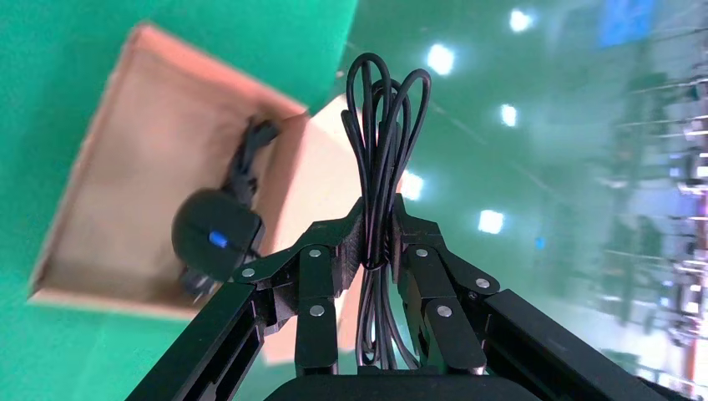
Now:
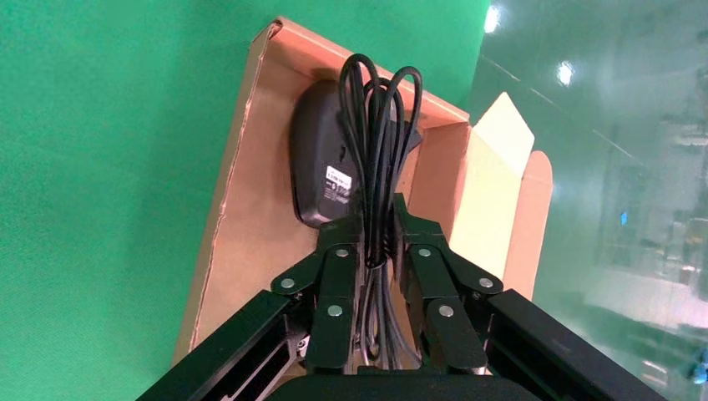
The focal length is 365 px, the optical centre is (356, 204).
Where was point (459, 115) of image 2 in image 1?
[300, 108]
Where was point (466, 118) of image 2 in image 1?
[304, 110]
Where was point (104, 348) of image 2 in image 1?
out of view
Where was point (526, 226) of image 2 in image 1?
hidden
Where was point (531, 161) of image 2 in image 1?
hidden
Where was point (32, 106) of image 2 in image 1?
out of view
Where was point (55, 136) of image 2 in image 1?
out of view
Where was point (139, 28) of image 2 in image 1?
[41, 17]
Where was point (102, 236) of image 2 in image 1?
out of view
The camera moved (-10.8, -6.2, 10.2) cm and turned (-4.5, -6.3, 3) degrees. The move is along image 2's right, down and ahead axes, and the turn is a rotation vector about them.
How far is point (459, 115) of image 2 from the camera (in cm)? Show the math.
Same point in image 1: (300, 108)
Lens distortion: small
Without the rotation = (300, 108) rotated by (4.5, 6.3, -3) degrees = (334, 80)
Parallax in x = 334 - 459 = -125 px
Pixels from centre = 334 - 356 = -22 px
Depth = (focal length · move right - pixels from centre · move ahead) / parallax = (365 · (-10.8) - (-22) · 10.2) / (-125) = (-3942 - (-224.4)) / (-125) = -3717.6 / (-125) = 29.7 cm
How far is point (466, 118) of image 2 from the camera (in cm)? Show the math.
Same point in image 1: (304, 110)
Lens distortion: small
Without the rotation = (304, 110) rotated by (4.5, 6.3, -3) degrees = (338, 82)
Parallax in x = 338 - 466 = -128 px
Pixels from centre = 338 - 356 = -18 px
Depth = (focal length · move right - pixels from centre · move ahead) / parallax = (365 · (-10.8) - (-18) · 10.2) / (-128) = (-3942 - (-183.6)) / (-128) = -3758.4 / (-128) = 29.4 cm
